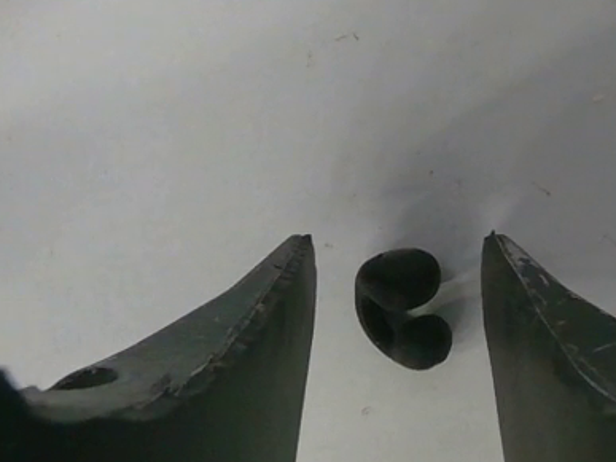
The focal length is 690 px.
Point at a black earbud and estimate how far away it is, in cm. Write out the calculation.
Position in the image: (401, 274)
Edge pixels: (391, 250), (412, 368)
Size in the image = sqrt((412 - 391)^2 + (368 - 250)^2) = 120 px
True size: about 2.6 cm
Depth = focal length * true size / size in the image = 690 * 2.6 / 120 = 14.9 cm
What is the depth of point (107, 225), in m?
0.18
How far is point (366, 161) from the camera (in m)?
0.16
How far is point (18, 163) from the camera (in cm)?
19.6
